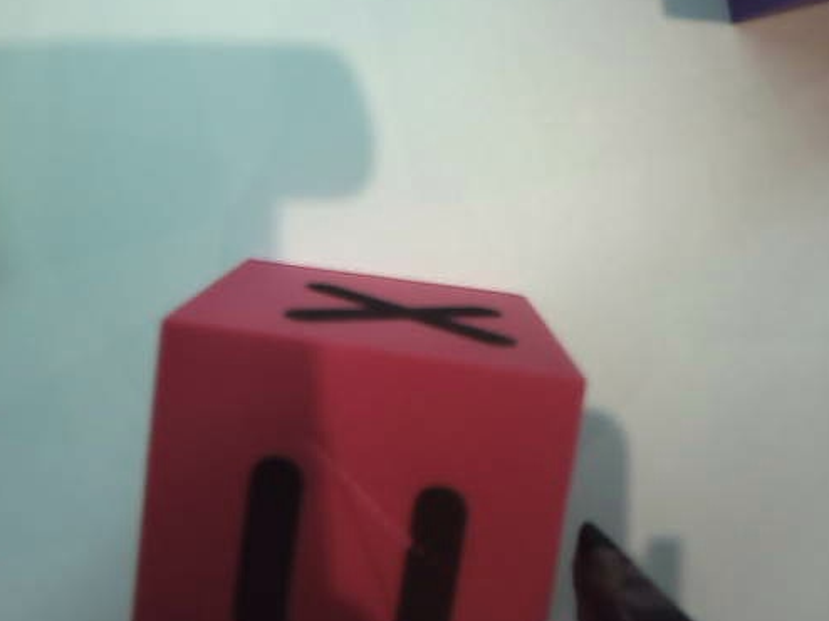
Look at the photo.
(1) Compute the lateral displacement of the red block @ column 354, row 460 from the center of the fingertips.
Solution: right by 1.0 cm
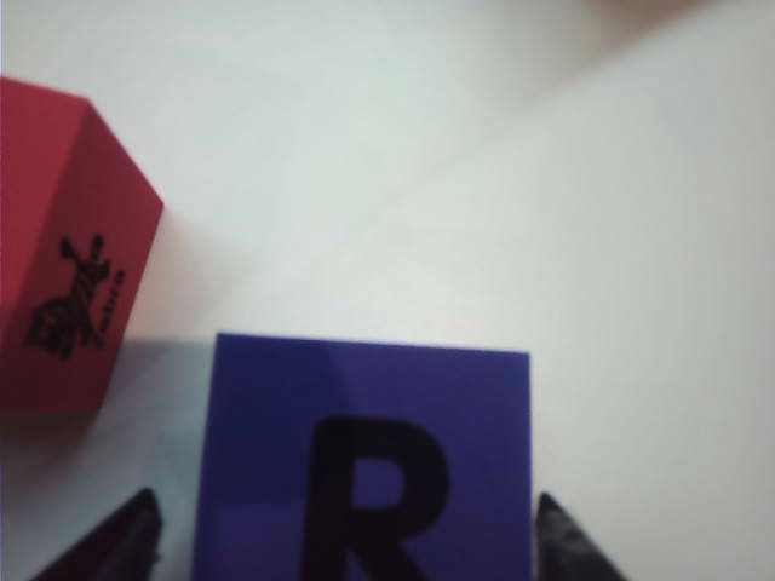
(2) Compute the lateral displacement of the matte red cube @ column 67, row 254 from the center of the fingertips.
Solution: left by 4.6 cm
